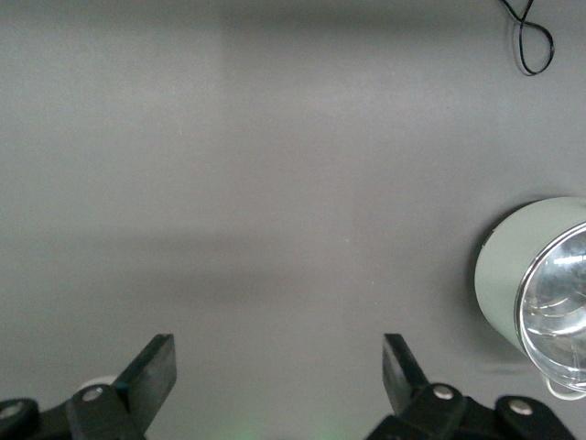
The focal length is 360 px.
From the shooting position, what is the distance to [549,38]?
1.640 feet

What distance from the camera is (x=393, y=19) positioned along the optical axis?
0.500 meters

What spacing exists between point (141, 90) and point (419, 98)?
415mm

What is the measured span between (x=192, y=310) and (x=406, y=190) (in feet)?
1.326

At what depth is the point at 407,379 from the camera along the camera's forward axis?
11.4cm

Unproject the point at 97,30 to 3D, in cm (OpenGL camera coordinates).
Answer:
(-28.7, 27.6, -50.9)

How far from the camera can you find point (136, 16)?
50.4cm

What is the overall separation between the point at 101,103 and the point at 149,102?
0.244 feet

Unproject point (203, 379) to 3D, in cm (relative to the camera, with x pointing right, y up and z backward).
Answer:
(-16.5, -28.4, -63.2)

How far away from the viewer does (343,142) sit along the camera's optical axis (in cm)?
53.8

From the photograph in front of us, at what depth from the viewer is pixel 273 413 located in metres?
0.647

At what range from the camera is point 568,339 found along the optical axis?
53.9 cm

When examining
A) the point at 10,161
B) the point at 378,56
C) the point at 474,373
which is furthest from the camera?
the point at 474,373

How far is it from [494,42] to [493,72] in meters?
0.041

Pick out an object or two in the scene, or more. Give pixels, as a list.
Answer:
- silver pot [536,275]

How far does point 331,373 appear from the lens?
0.625 m

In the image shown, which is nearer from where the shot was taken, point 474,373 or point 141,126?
point 141,126

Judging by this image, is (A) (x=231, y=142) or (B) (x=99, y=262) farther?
(B) (x=99, y=262)
